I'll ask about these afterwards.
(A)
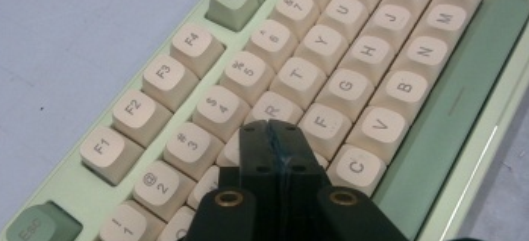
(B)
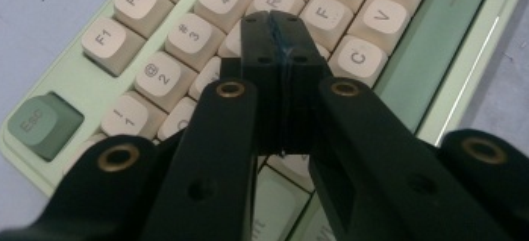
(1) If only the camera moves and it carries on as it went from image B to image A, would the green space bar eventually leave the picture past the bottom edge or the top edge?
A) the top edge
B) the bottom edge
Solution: B) the bottom edge
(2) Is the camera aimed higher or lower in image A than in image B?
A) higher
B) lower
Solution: A) higher
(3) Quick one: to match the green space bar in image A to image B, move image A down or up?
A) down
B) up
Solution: B) up
